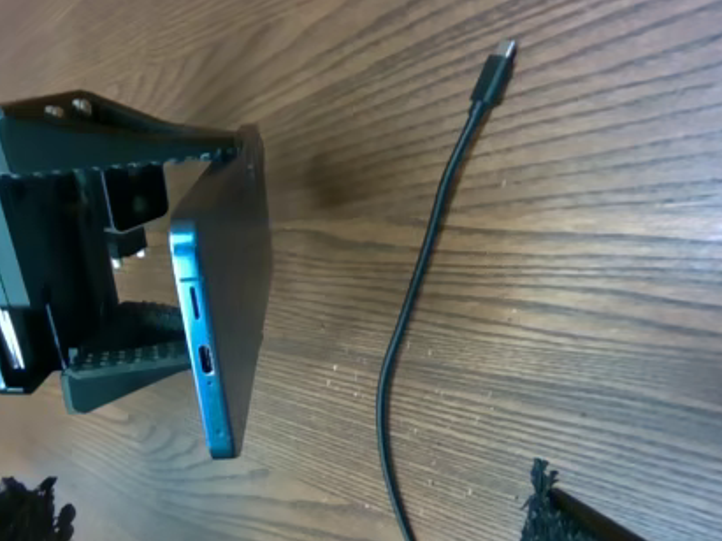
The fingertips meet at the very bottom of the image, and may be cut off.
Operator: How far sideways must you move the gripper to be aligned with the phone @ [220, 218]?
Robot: My estimate is 0.021 m left.
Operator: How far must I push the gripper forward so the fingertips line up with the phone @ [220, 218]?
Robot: Close to 0.088 m.
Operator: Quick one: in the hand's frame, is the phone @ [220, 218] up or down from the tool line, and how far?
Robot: The gripper should go 0.026 m up.
